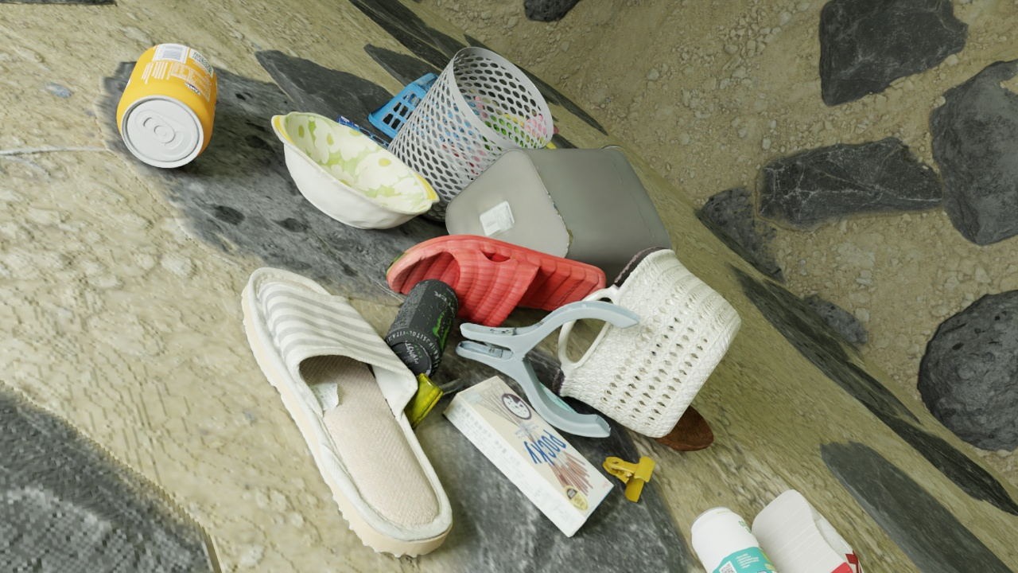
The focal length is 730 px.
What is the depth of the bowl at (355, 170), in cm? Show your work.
Opposite edges: (273, 116), (420, 214)
Actual size parallel to the image plane: about 20.6 cm
Size in the image = sqrt((420 - 273)^2 + (214 - 116)^2) = 177 px
Depth = focal length * actual size / size in the image = 730 * 20.6 / 177 = 85.0 cm
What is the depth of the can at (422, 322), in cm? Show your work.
Opposite edges: (446, 283), (407, 366)
Actual size parallel to the image plane: about 8.4 cm
Size in the image = sqrt((446 - 407)^2 + (366 - 283)^2) = 92 px
Depth = focal length * actual size / size in the image = 730 * 8.4 / 92 = 66.7 cm
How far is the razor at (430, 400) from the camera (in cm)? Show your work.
Opposite edges: (410, 425), (462, 380)
Actual size parallel to the image plane: about 5.9 cm
Size in the image = sqrt((462 - 410)^2 + (425 - 380)^2) = 69 px
Depth = focal length * actual size / size in the image = 730 * 5.9 / 69 = 62.4 cm
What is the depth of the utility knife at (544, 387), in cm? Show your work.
Opposite edges: (488, 344), (571, 411)
Actual size parallel to the image plane: about 11.2 cm
Size in the image = sqrt((571 - 488)^2 + (411 - 344)^2) = 107 px
Depth = focal length * actual size / size in the image = 730 * 11.2 / 107 = 76.4 cm
